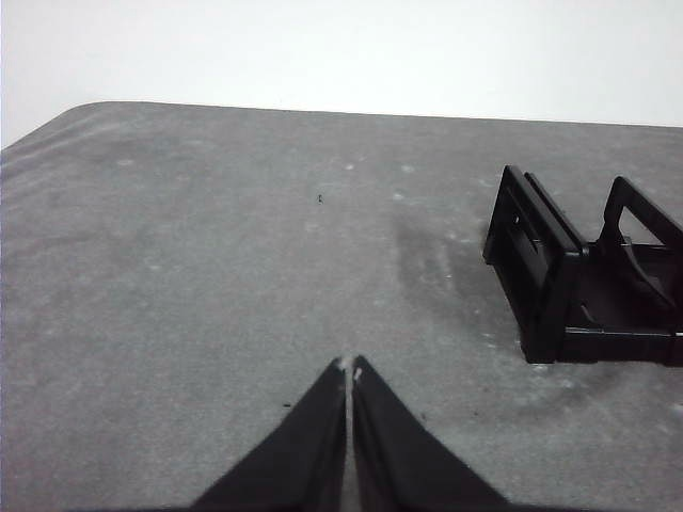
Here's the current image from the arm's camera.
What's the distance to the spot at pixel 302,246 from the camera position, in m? 0.389
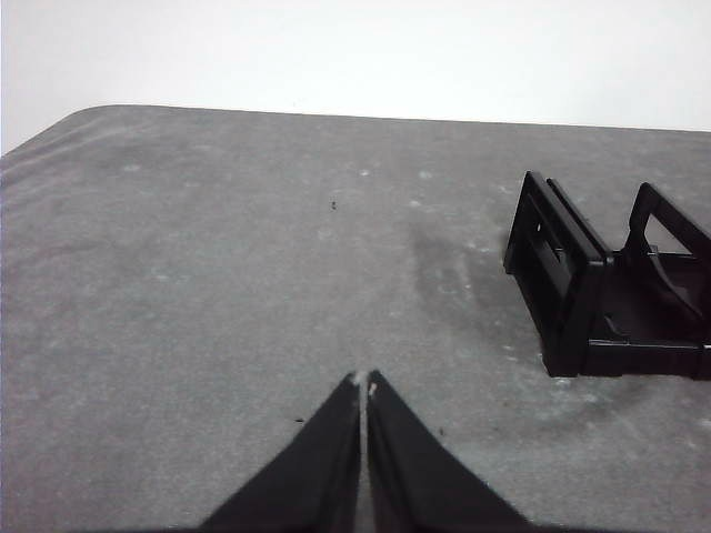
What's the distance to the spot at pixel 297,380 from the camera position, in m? 0.280
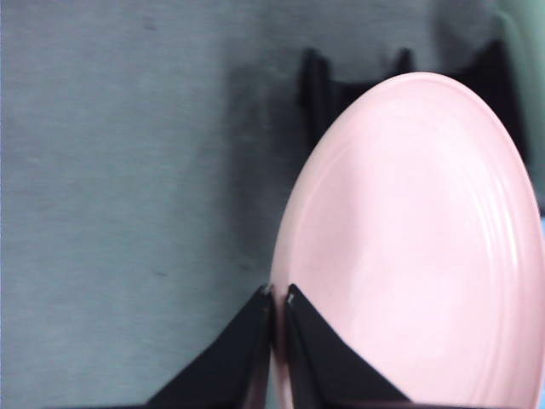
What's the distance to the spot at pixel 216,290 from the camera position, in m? 0.347
